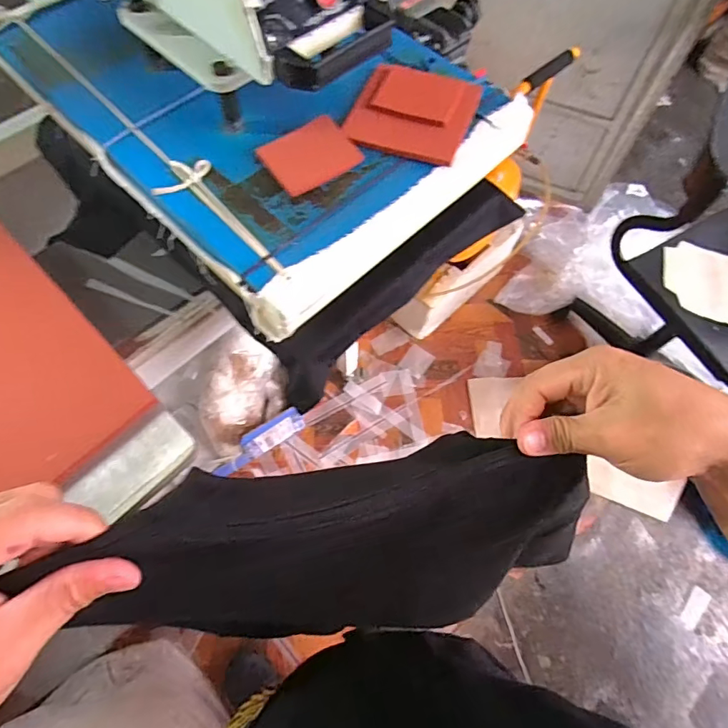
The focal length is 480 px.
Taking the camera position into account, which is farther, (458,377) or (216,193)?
(458,377)

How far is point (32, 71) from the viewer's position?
0.59m

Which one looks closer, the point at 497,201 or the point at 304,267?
the point at 304,267

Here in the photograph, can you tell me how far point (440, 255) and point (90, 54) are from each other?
0.53 meters

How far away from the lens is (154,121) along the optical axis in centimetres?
55.5

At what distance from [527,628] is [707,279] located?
3.085ft

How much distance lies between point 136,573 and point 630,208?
1.92 metres

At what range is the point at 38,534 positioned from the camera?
0.20 metres

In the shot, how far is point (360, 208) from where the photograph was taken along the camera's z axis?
500mm

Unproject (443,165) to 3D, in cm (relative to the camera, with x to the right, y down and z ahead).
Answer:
(8.7, -21.9, 52.6)

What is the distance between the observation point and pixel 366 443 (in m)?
1.40

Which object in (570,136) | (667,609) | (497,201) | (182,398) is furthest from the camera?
(570,136)

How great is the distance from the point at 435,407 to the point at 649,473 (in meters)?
1.19

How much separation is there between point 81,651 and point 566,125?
6.248 ft

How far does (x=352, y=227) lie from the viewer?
0.49 meters

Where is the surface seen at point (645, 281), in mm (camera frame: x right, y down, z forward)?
(615, -181, 1042)

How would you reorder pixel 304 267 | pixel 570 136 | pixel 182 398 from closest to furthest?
pixel 304 267
pixel 182 398
pixel 570 136

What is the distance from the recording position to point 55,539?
0.21 m

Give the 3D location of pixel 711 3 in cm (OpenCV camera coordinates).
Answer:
(81.4, -84.4, 111.6)

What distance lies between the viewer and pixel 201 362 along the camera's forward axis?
3.651 feet

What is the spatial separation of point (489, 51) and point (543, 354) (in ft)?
3.03

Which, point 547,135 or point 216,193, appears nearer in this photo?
point 216,193

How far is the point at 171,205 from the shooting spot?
1.664 feet
